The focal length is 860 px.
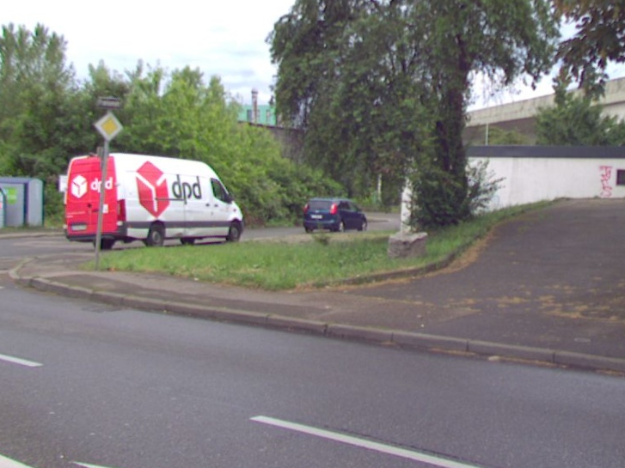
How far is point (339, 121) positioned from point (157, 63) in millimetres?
25005

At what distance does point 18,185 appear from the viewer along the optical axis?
3324 centimetres

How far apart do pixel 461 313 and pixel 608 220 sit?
722cm

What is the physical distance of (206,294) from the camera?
43.1ft

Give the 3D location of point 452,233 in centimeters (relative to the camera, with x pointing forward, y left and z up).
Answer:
(1747, -289, 2)

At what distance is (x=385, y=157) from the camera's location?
51.0 feet

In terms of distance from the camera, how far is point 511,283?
12.5 m

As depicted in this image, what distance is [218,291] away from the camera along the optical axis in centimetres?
1337

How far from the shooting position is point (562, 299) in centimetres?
1132

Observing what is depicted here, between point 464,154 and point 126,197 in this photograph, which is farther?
point 126,197

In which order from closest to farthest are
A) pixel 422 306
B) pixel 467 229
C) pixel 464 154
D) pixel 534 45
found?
pixel 422 306
pixel 534 45
pixel 467 229
pixel 464 154

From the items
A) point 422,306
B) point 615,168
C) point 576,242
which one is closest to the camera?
point 422,306

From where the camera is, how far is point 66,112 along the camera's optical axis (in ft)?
123

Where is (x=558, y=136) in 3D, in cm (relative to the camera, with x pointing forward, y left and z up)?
(4449, -1306, 504)

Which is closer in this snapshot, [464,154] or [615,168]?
[464,154]

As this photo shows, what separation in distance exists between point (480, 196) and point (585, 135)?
94.6 feet

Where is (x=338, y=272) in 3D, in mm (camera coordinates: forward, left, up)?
(13653, -428, -593)

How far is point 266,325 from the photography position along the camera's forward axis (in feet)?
35.9

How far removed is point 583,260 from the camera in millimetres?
13629

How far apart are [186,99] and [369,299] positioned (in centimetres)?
3050

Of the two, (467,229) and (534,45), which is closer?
(534,45)

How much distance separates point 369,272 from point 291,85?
5.64 meters

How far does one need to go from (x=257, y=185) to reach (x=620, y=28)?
36712 mm
